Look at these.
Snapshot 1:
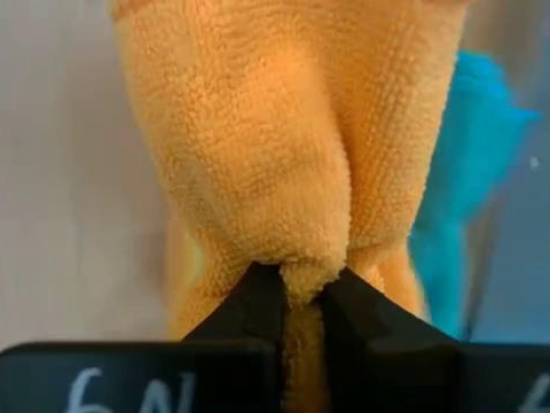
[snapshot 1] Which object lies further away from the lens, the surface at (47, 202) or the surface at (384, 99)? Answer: The surface at (47, 202)
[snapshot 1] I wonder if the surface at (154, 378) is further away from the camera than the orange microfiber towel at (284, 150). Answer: No
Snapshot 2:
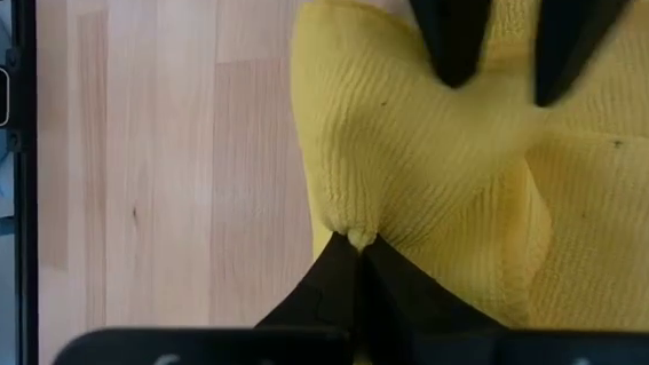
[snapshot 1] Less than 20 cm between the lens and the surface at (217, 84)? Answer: Yes
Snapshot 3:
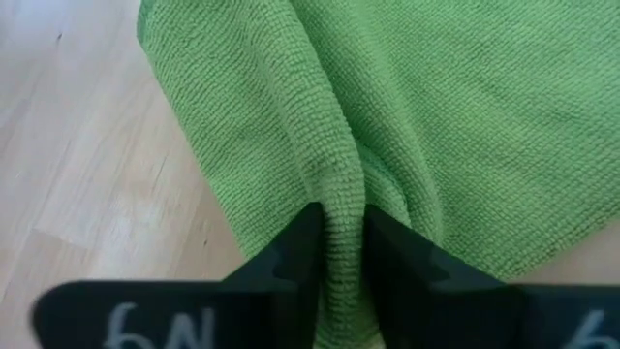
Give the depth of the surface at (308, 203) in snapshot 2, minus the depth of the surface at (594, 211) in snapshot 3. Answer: 7.4 cm
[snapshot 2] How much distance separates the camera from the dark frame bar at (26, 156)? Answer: 28.6 cm
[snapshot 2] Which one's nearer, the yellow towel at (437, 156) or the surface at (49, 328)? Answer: The yellow towel at (437, 156)
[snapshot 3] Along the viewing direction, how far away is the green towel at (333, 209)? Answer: 9.4 cm
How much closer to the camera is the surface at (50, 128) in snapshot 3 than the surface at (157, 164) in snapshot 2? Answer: 5.1 cm
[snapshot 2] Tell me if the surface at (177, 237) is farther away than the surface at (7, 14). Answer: No
